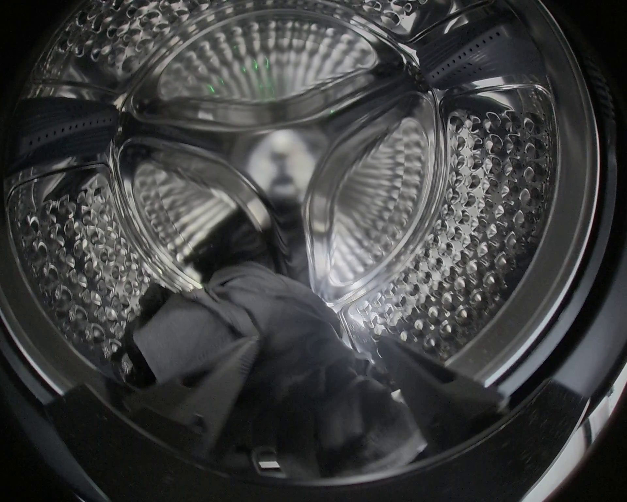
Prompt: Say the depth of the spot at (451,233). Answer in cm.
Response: Its depth is about 19.9 centimetres.

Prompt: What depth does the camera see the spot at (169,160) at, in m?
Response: It's roughly 0.159 metres from the lens.

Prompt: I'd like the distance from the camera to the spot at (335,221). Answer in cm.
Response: That's 21.7 centimetres.

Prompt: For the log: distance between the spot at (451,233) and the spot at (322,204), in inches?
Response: Roughly 7.4 inches.

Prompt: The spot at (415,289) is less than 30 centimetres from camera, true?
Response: Yes

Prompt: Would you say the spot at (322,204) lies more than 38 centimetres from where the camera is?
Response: No

